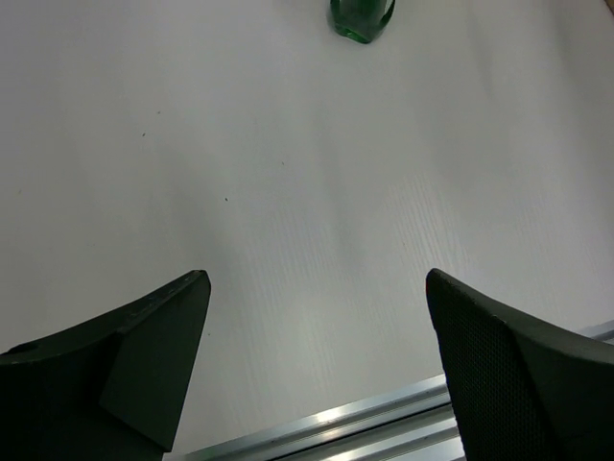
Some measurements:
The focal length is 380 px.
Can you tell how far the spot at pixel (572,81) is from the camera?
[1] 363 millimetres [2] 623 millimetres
[1]
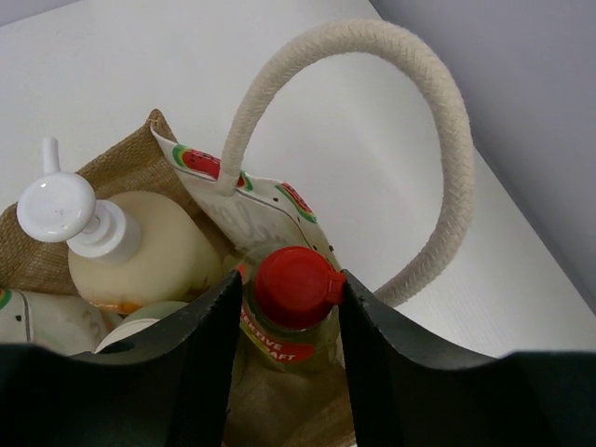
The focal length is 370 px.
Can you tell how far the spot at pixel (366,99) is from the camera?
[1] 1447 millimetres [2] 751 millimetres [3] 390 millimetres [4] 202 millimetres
[3]
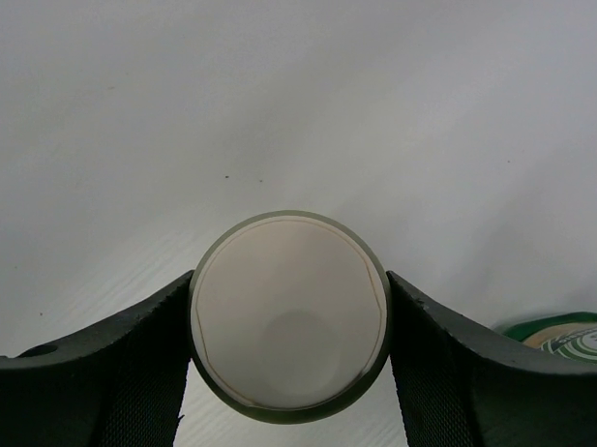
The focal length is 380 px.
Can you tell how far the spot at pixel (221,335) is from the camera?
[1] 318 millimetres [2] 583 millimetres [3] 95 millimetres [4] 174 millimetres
[3]
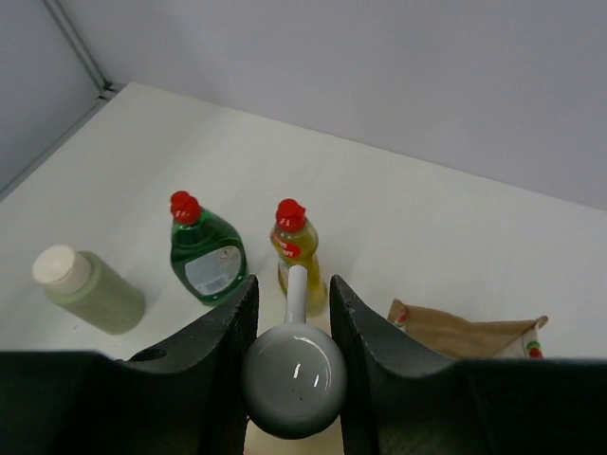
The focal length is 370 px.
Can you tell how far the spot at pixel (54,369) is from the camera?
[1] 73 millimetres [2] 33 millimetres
[2]
